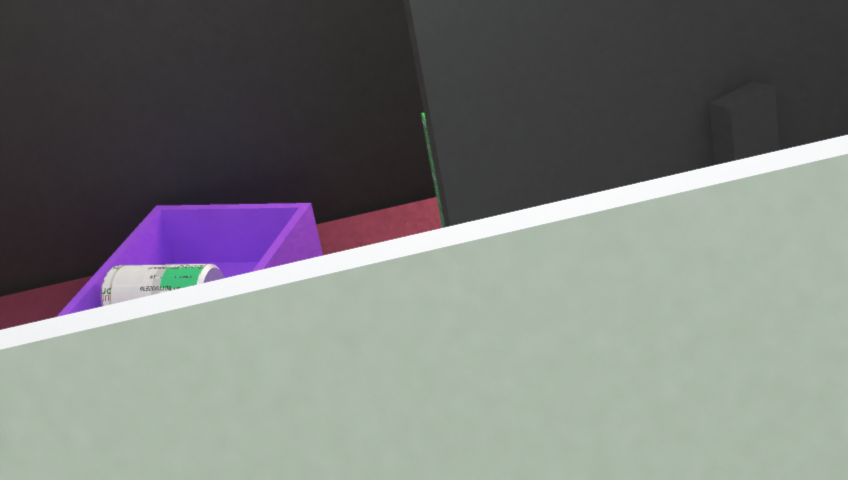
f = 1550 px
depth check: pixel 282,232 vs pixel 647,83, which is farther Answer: It's pixel 282,232.
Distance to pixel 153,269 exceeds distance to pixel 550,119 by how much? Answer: Roughly 1.4 ft farther from the camera.
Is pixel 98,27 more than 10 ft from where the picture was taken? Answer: No.
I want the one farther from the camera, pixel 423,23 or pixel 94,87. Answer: Pixel 94,87 lies farther out.
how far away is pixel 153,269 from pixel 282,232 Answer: The distance is about 0.5 ft.
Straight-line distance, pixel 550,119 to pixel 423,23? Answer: Straight line: 0.5 ft.
